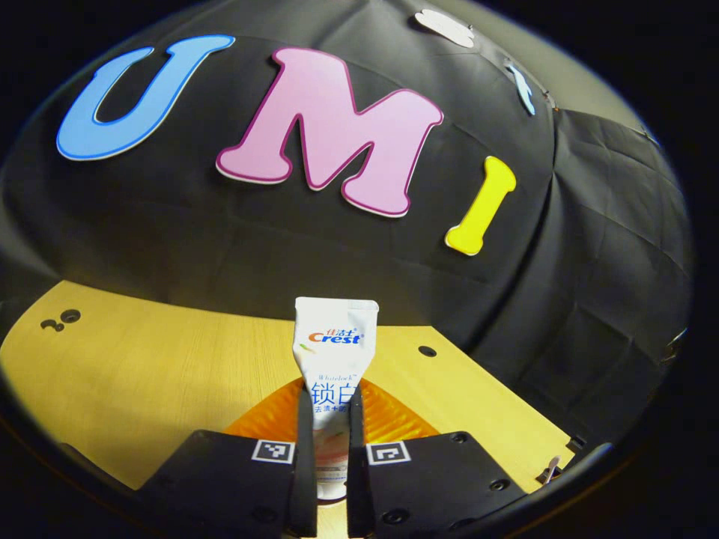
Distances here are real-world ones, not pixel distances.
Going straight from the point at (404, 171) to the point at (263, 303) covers 417 mm.
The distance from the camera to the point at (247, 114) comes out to 265 mm.
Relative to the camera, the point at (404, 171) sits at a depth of 406 mm.
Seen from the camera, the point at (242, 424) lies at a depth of 75 mm.
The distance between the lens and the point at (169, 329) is 332 mm.
